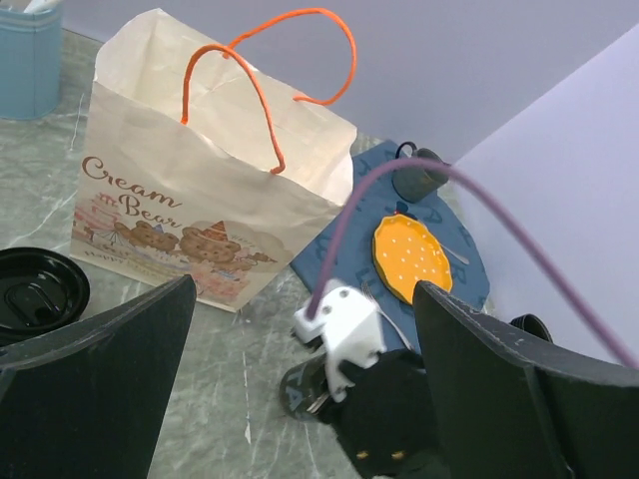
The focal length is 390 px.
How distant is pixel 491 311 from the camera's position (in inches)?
34.46

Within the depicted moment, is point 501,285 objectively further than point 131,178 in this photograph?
Yes

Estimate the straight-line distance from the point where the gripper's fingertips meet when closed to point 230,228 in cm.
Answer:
22.2

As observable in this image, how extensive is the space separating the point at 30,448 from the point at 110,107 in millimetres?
260

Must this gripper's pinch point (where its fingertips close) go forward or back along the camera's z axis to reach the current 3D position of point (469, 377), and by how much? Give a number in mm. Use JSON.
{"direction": "back", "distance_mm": 55}

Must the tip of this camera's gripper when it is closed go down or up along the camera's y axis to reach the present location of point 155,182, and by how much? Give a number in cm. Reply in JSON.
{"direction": "up", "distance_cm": 6.7}

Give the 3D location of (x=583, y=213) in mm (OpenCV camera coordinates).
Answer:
(529, -58, 771)

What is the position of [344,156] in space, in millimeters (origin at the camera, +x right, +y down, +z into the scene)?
(26, -82, 375)

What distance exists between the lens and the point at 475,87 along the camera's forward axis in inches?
32.55

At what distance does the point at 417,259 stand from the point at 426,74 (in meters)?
0.372

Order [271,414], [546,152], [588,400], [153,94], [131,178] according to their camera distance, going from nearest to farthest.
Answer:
[588,400] < [131,178] < [153,94] < [271,414] < [546,152]

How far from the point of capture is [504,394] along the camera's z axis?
3.03 inches

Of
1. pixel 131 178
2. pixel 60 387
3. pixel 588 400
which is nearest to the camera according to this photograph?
pixel 588 400

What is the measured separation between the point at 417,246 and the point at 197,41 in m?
0.575

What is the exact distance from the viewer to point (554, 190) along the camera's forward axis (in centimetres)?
82.6

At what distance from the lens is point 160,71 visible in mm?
364

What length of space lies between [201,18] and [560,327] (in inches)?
34.49

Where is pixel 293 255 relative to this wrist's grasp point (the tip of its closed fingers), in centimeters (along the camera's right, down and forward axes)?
(-1.9, -0.4, 24.6)

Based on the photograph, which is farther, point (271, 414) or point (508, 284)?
point (508, 284)

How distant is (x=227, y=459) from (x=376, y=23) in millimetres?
692

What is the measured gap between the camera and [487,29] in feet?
2.308

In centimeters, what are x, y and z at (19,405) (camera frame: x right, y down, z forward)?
(-4.9, 2.7, 6.4)

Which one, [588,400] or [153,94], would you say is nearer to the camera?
[588,400]

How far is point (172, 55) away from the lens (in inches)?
13.87

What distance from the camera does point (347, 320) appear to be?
0.949ft

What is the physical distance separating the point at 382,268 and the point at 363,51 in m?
0.398

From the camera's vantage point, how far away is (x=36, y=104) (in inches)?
19.15
